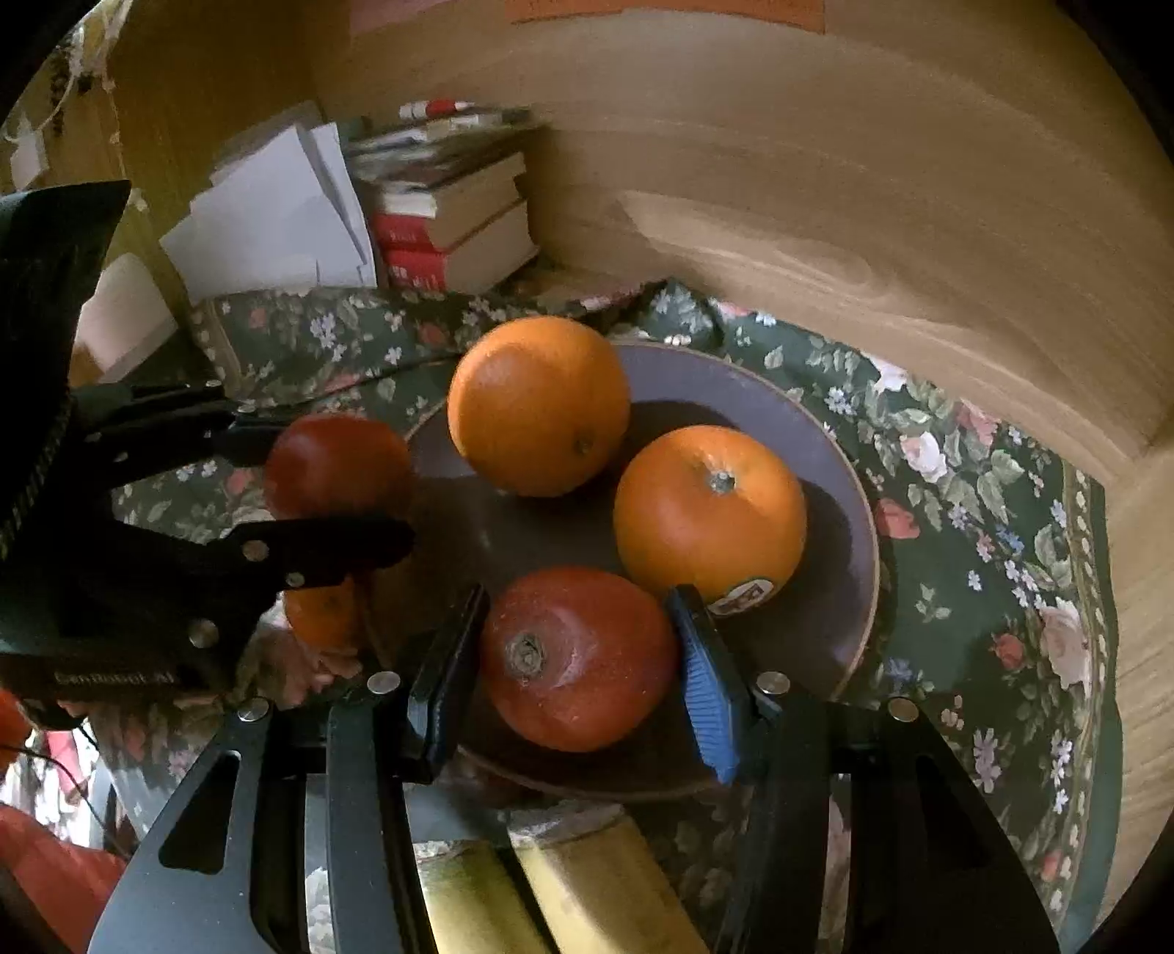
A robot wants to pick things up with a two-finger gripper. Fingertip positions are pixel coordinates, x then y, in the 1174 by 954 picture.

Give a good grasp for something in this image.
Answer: [[429, 427], [653, 398]]

